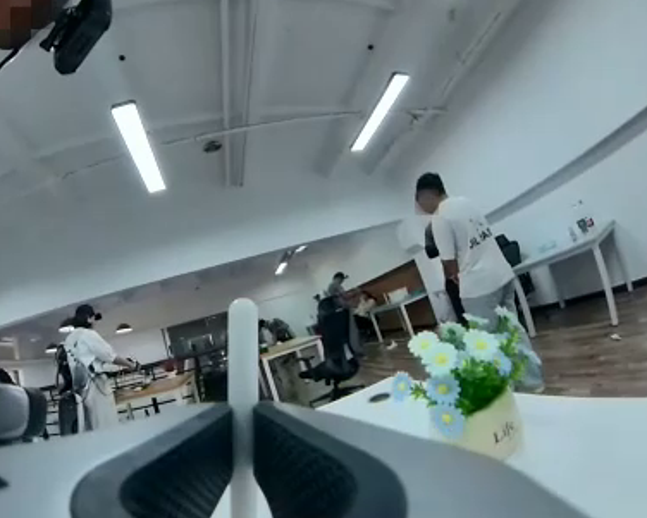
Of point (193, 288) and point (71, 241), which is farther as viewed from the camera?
point (193, 288)

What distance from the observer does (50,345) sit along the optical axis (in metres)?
3.542

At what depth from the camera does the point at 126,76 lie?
181.0cm

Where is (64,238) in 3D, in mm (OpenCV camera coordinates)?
(-4083, -413, 2813)

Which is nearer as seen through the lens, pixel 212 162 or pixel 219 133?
pixel 219 133

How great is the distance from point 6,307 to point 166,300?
3.053 meters

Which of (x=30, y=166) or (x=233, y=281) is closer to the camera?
(x=30, y=166)

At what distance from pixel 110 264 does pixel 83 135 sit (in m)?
1.994

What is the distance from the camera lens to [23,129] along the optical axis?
1444mm

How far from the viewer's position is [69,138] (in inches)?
76.63

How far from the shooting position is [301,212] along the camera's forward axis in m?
4.527

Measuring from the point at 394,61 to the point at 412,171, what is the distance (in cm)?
216.6

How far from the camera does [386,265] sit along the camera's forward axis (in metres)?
6.191

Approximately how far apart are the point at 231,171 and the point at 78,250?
2855 mm

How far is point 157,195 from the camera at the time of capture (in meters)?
3.625

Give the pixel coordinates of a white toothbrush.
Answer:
(243,353)

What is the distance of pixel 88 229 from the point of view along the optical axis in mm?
3021

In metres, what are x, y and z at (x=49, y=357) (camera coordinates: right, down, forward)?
(-6.001, 2.269, 3.445)
